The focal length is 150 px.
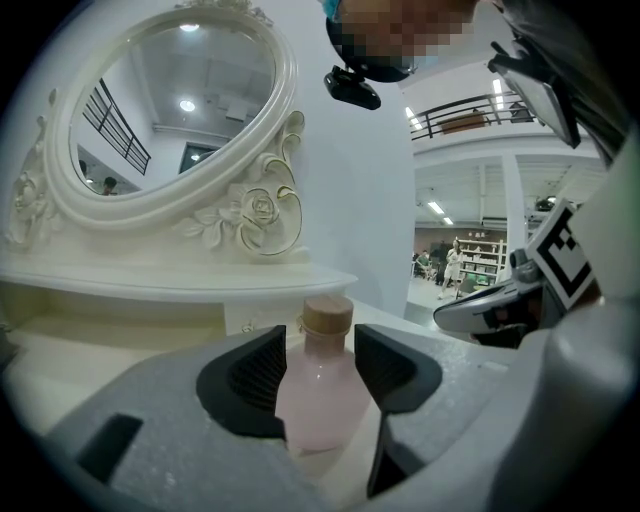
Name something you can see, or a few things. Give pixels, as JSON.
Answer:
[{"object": "small pink bottle", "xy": [318, 395]}]

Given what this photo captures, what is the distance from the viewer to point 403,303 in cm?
71.2

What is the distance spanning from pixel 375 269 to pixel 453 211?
499.8 cm

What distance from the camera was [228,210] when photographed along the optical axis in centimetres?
21.9

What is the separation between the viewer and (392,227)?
57.8 cm

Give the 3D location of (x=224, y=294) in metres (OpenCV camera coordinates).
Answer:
(-0.086, 0.038, 0.121)

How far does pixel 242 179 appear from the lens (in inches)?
8.92

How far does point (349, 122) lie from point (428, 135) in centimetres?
336.0

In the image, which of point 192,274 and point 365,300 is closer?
point 192,274

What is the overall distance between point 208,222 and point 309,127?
0.325 metres

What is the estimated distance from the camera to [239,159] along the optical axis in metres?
0.206

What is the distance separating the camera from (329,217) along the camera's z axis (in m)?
0.383

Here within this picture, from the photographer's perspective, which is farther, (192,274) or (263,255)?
(263,255)

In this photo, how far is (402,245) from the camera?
64.4cm

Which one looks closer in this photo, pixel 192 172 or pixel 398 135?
pixel 192 172

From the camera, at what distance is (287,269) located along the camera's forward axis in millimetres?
246

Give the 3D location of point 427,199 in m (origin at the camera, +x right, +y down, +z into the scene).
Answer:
(3.048, -1.500, 3.603)

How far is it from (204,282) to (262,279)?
0.063m
